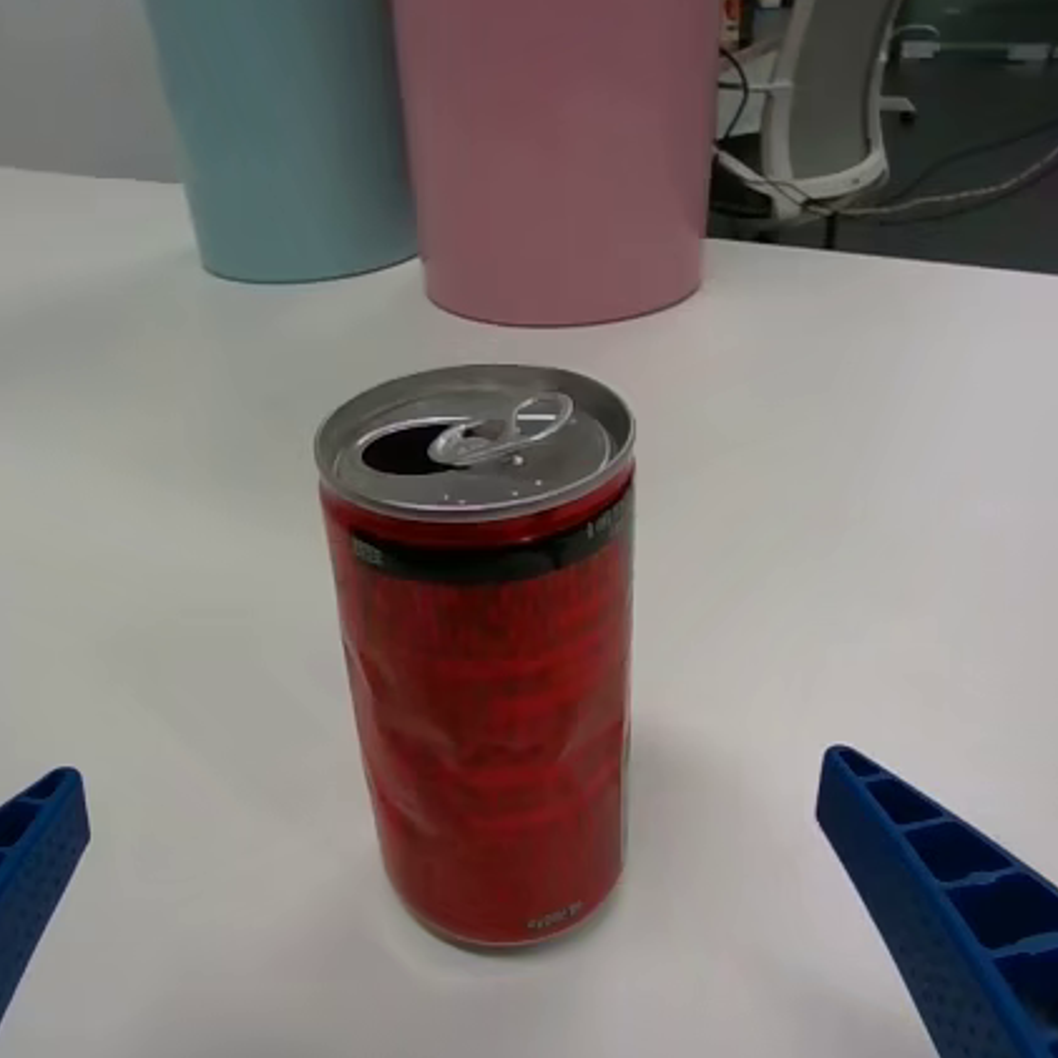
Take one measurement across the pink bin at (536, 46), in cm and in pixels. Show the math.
True span ≈ 14.4 cm
Endpoints: (400, 57), (718, 32)
Apparent span = √((718 - 400)² + (57 - 32)²) = 319 px
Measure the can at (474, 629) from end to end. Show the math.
True span ≈ 10.9 cm
Endpoints: (474, 368), (474, 943)
Apparent span = 943 - 368 = 575 px
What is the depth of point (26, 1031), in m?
0.187
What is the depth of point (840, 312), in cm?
46.4
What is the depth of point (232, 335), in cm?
50.2
